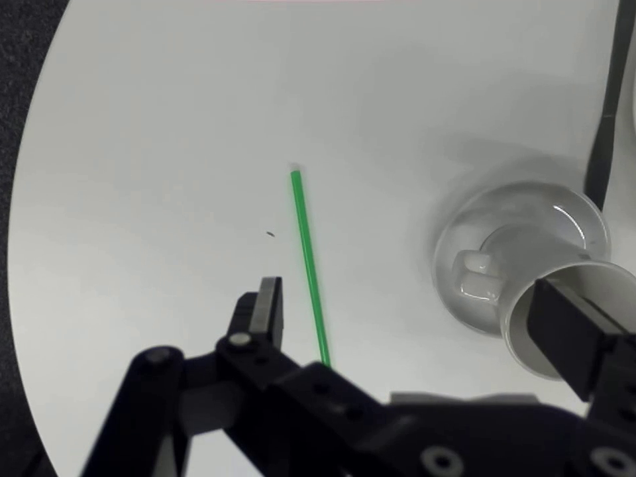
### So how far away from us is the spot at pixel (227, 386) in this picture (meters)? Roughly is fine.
0.11 meters

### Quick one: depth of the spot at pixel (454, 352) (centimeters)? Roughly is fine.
43 centimeters

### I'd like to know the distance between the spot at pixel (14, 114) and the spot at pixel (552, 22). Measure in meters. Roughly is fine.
1.20 meters

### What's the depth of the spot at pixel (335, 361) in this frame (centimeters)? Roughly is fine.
43 centimeters

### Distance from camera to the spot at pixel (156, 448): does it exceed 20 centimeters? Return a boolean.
False

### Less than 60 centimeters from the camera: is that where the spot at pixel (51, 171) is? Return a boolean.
True

